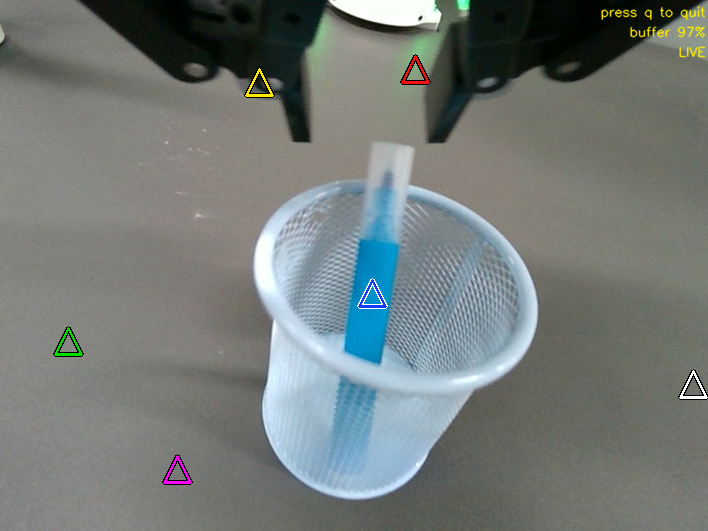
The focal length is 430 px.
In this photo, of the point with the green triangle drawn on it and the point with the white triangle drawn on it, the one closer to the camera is the point with the green triangle drawn on it.
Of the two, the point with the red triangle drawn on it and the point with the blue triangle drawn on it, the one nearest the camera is the point with the blue triangle drawn on it.
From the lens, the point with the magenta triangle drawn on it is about 6.9 in away.
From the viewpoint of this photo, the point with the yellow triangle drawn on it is 4.5 in away.
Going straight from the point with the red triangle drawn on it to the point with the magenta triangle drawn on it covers 19.2 in.
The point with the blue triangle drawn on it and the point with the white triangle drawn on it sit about 9.2 in from each other.
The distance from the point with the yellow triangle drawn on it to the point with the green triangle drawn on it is 6.6 in.
